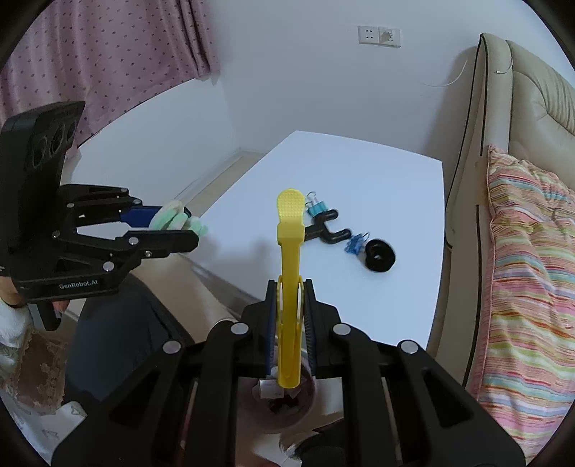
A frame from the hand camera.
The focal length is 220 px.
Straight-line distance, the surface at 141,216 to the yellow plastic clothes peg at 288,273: 12.5 cm.
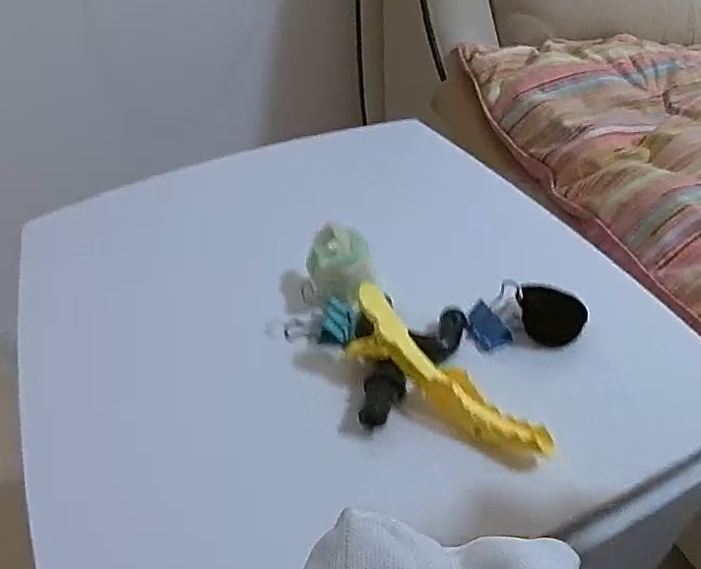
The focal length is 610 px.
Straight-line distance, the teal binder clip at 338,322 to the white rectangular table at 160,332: 9.6 cm.
